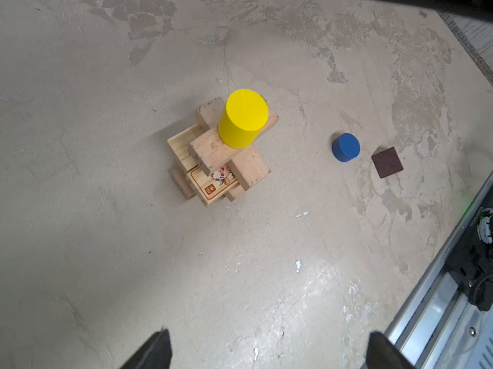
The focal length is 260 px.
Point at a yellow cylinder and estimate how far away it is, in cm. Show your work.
Location: (243, 119)
Opposite edges: (223, 112), (263, 126)
Span in pixels = √((263 − 223)² + (126 − 112)²) = 42 px
Actual span ≈ 2.8 cm
Distance from the camera = focal length × actual span / span in pixels = 260 × 2.8 / 42 = 17.3 cm
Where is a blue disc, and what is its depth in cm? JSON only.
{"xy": [344, 147], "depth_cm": 30.9}
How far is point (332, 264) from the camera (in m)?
0.278
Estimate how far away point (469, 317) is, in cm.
31.5
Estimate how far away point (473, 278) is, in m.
0.327
